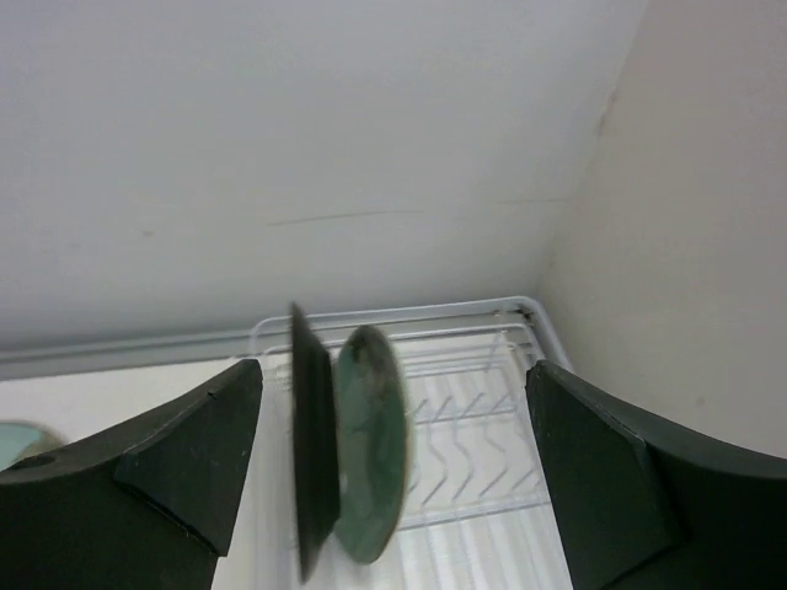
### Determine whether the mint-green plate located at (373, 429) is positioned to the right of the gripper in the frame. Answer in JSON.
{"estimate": false}

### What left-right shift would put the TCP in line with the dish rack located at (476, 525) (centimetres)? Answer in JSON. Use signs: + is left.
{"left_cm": -7.7}

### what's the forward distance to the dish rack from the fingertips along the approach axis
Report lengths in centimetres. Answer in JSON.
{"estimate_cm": 6.3}

